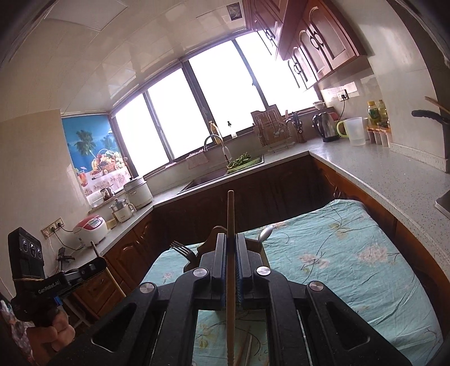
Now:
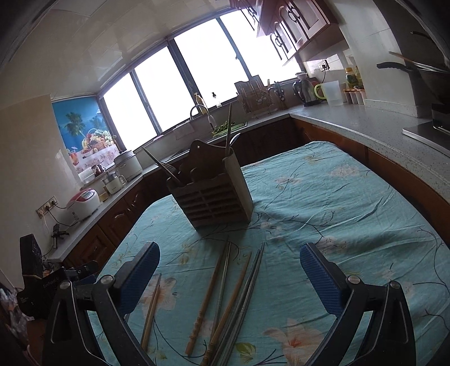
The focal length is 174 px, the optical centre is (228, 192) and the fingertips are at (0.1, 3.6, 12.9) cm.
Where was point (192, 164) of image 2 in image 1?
[210, 247]
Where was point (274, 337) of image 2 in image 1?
out of view
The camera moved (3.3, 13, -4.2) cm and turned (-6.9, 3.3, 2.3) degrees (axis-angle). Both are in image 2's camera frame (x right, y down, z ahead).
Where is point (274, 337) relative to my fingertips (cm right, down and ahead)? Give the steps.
Match in image 1: out of view, so can't triangulate
Estimated depth: about 12.8 cm
Right of the camera: about 4.8 cm
Down from the camera: about 15.1 cm
Offset = (right, down, depth) - fingertips = (4.8, 15.1, 12.8) - (0.1, 3.6, 12.9) = (4.7, 11.5, -0.1) cm
Between the fingers? no
